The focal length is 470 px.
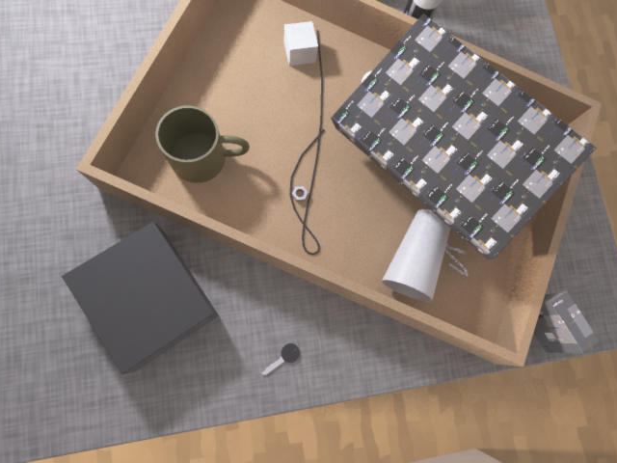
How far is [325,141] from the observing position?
69.8 cm

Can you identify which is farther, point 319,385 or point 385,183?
point 385,183

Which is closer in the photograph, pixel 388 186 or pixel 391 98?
pixel 391 98

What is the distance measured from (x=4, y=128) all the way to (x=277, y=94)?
1.239 feet

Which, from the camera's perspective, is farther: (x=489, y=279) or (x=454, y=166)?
(x=489, y=279)

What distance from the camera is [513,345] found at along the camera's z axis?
591 mm

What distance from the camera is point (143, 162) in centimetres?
67.2

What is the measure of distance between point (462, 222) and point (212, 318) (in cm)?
33.9

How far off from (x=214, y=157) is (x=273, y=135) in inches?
4.36

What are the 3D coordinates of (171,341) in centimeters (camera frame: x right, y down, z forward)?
(-16.2, 13.1, 57.1)

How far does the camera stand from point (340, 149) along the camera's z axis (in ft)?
2.284

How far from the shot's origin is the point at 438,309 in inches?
25.66

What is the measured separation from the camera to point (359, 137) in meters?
0.599

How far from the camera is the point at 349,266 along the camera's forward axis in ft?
2.157

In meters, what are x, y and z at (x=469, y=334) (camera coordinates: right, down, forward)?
(0.200, 0.127, 0.574)

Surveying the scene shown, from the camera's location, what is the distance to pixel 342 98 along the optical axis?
71.5 cm

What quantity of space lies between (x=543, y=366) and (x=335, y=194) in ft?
3.779
